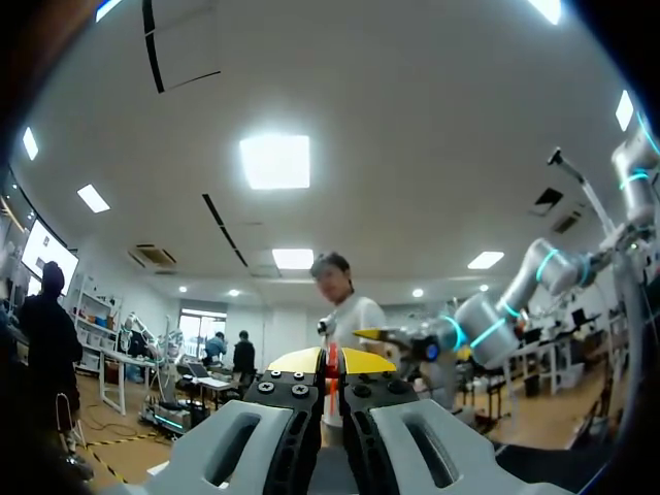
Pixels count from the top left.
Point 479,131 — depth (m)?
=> 1.422 m
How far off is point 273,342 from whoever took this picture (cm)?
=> 457.7 cm
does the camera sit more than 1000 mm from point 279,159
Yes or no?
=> yes
